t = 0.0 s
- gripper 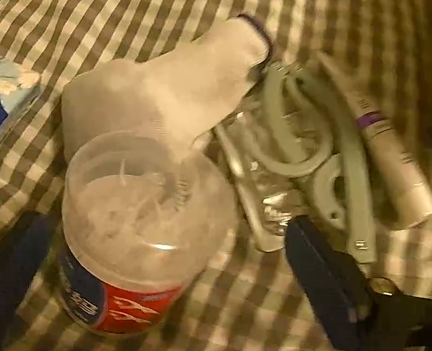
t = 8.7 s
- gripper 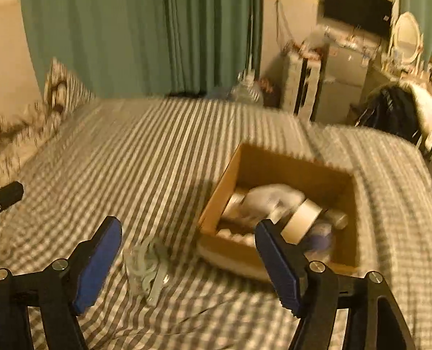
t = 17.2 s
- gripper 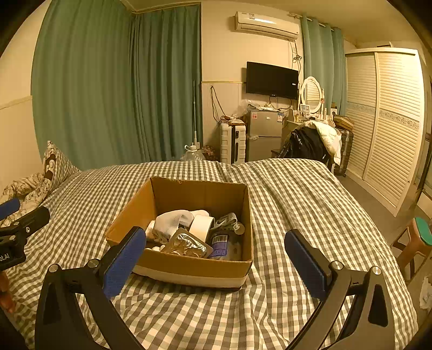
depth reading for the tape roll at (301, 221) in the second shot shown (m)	0.30
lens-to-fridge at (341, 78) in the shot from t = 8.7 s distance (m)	1.51
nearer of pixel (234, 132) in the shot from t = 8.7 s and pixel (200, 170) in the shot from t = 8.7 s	pixel (200, 170) in the shot from t = 8.7 s
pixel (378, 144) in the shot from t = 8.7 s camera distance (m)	0.55
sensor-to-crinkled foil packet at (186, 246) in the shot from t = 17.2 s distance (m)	0.24
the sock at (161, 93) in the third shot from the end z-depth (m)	0.15
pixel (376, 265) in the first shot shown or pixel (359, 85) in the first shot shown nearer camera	pixel (376, 265) in the first shot shown
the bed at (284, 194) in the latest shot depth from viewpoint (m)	0.47
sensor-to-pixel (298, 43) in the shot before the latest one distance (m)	1.71
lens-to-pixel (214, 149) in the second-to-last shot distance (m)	0.52
